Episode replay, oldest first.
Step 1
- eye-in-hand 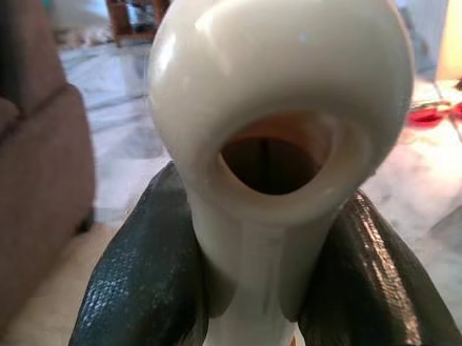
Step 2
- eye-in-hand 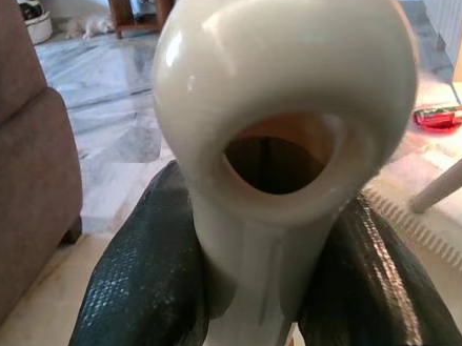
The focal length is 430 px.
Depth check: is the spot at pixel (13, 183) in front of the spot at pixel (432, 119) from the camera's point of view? Yes
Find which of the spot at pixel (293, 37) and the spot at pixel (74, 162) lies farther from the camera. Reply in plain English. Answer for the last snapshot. The spot at pixel (74, 162) is more distant.
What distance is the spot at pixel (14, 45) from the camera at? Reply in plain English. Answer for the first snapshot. Somewhere near 34.7 inches.
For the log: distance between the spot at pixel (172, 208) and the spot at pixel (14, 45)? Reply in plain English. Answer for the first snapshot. Roughly 38.2 inches.
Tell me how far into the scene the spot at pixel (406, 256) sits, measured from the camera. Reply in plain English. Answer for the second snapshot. It's about 2.9 inches away.
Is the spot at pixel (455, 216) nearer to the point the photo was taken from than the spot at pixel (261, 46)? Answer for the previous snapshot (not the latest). No
